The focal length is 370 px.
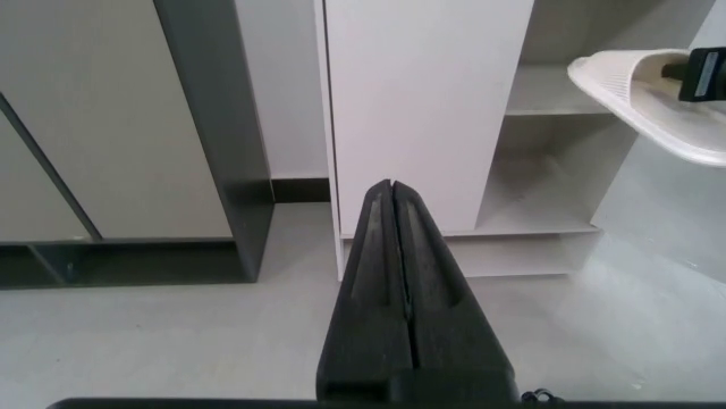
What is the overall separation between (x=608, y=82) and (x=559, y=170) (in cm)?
52.7

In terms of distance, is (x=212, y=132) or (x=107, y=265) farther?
(x=107, y=265)

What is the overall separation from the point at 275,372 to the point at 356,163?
0.416m

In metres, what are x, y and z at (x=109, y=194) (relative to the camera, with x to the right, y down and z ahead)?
(-0.450, -0.027, 0.659)

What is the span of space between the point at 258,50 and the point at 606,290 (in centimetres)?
91.9

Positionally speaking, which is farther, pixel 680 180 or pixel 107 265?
pixel 107 265

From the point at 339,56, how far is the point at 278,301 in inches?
20.65

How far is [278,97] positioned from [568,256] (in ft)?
2.456

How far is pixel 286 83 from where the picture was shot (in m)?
0.833

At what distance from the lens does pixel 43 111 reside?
1.812 feet

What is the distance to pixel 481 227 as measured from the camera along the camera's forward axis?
0.747 meters

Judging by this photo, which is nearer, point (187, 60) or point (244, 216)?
point (187, 60)

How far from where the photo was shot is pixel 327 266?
0.872m

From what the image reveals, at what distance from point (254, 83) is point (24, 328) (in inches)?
27.70

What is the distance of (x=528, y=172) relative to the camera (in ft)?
2.840

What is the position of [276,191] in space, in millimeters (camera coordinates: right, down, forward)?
(-232, -51, 1015)

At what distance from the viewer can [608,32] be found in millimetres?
709

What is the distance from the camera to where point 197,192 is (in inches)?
26.01

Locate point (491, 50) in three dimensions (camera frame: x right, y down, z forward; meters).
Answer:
(0.179, -0.219, 0.508)

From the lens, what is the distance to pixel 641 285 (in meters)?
0.813

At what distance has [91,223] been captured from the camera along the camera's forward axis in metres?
0.704
